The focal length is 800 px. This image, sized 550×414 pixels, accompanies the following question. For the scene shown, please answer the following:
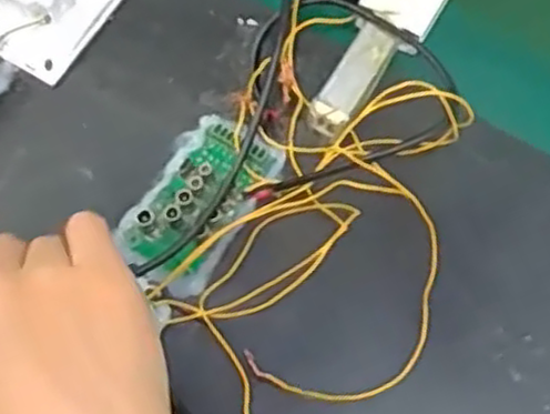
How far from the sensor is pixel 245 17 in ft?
1.470

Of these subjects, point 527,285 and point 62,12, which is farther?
point 62,12

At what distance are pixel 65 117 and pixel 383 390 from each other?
0.219 metres

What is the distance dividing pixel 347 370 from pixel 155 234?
11.6cm

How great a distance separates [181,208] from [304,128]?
0.262 ft

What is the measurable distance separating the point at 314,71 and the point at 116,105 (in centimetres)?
10.9

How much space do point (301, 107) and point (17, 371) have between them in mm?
242

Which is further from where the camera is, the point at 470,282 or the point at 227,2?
the point at 227,2

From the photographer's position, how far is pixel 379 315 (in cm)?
40.2

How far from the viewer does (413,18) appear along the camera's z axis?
0.426m

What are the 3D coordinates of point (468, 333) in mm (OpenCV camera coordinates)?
(96, 62, 393)

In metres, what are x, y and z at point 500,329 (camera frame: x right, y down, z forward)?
(0.112, 0.060, 0.393)

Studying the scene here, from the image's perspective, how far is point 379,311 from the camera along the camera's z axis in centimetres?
40.3

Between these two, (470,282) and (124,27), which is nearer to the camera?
(470,282)

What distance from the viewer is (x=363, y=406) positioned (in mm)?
382

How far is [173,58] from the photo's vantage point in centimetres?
43.9

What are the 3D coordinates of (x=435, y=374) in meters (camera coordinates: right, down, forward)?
(0.078, 0.081, 0.387)

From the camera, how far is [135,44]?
17.40 inches

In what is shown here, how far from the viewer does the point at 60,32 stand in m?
0.446

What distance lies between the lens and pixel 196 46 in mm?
443

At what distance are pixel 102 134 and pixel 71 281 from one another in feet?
0.690
